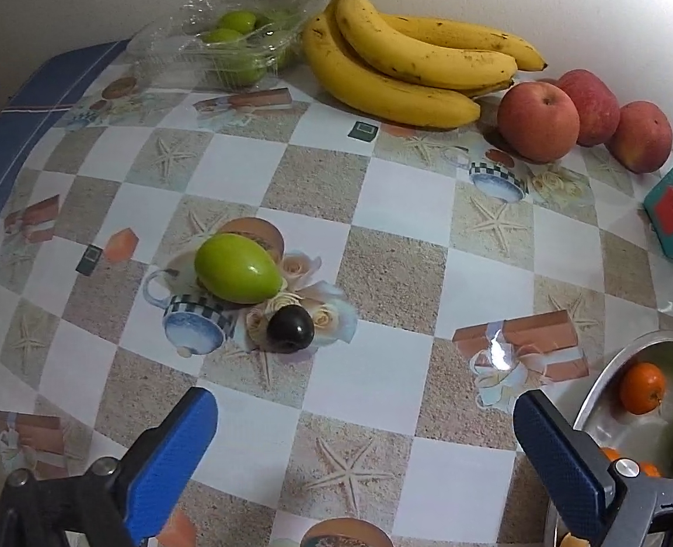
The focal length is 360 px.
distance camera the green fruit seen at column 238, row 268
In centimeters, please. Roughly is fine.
20
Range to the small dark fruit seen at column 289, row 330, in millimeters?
193
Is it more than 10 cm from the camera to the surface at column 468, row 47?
yes
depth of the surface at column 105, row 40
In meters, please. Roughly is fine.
0.39
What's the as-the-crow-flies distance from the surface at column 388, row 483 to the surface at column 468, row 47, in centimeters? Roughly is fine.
34
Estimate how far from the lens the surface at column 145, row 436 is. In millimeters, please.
78
